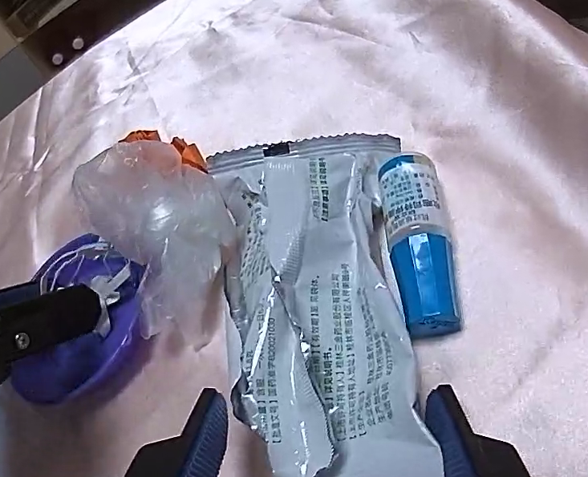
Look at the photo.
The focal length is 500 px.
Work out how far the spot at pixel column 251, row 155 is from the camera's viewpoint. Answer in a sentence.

As far as I can tell, the spot at pixel column 251, row 155 is 17.5cm from the camera.

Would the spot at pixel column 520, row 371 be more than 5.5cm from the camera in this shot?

Yes.

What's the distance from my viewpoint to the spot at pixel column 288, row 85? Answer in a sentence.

The camera depth at the spot at pixel column 288, row 85 is 22.9cm.

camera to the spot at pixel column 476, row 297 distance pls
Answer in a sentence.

From the lens, the spot at pixel column 476, row 297 is about 13.3cm away.

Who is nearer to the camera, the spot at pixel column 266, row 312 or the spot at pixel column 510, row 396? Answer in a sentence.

Looking at the spot at pixel column 266, row 312 and the spot at pixel column 510, row 396, the camera sits closer to the spot at pixel column 510, row 396.

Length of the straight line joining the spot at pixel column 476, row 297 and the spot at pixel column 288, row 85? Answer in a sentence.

From the spot at pixel column 476, row 297 to the spot at pixel column 288, row 85 it is 14.2cm.

